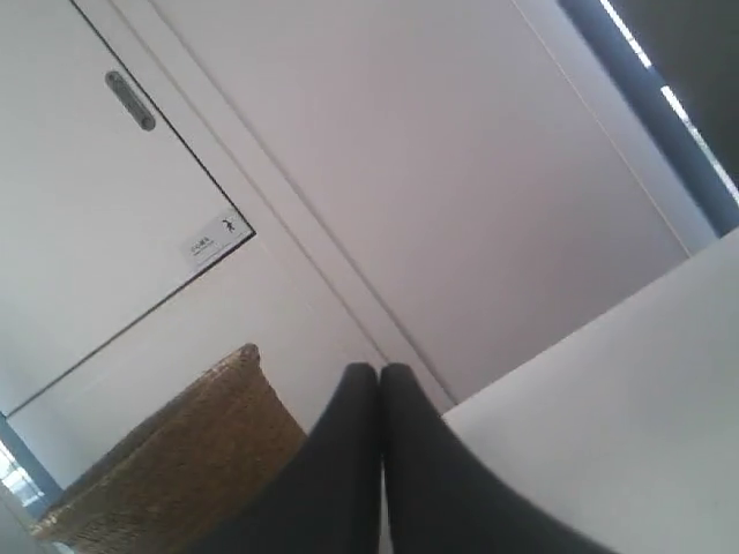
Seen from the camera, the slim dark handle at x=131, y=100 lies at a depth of 1.2 meters.
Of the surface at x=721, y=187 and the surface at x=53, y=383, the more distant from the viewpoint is the surface at x=53, y=383.
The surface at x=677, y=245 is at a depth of 1.2 meters.
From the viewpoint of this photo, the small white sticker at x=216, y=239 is 1.3 meters away.
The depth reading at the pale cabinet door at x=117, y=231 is 1.3 meters.
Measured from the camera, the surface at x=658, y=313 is 0.7 meters away.
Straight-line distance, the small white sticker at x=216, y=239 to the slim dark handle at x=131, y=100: 0.3 meters.
